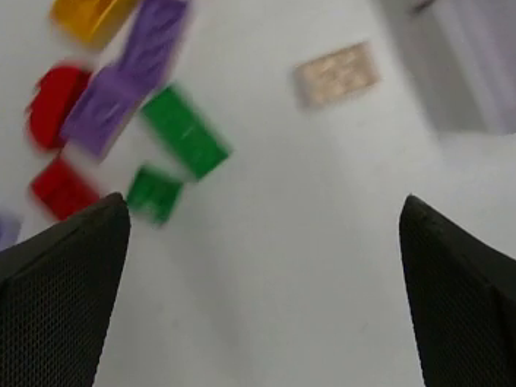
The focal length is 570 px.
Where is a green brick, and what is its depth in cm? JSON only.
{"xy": [167, 113], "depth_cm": 39.2}
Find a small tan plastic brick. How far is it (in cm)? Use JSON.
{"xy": [339, 73], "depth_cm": 39.5}
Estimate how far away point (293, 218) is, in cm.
40.5
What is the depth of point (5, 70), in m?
0.397
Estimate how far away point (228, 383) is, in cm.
41.0
